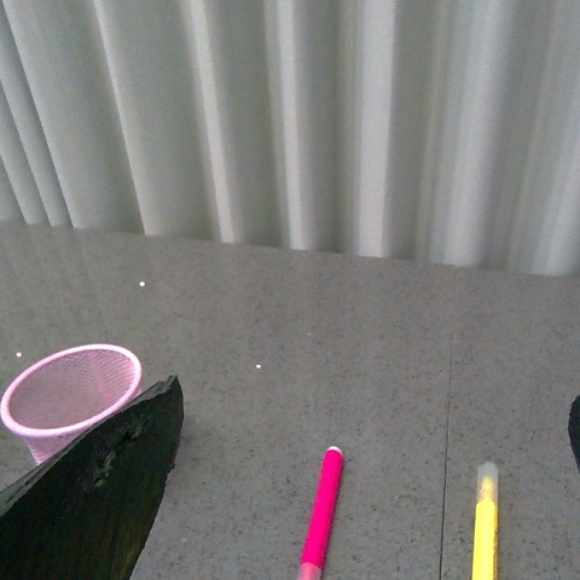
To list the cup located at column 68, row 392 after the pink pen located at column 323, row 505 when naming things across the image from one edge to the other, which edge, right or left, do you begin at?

right

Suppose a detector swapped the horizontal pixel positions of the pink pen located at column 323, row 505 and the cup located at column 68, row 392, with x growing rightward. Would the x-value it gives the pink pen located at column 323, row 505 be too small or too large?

too small

